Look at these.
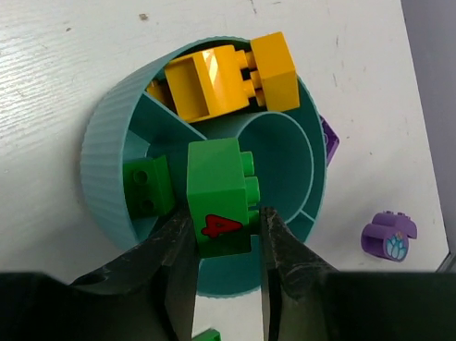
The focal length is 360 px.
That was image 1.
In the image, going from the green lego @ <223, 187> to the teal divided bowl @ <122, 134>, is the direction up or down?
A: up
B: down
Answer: A
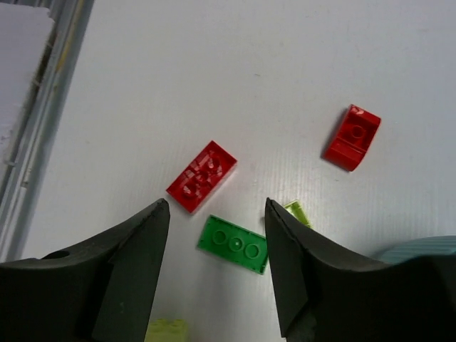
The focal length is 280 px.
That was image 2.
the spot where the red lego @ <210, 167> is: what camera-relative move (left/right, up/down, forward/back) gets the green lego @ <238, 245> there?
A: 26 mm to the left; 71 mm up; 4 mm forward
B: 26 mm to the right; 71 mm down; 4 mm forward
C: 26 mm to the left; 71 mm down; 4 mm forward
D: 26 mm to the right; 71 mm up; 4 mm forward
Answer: A
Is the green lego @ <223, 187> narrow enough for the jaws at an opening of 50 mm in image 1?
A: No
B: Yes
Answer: B
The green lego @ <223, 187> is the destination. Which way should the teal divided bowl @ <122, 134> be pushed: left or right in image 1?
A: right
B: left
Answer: A
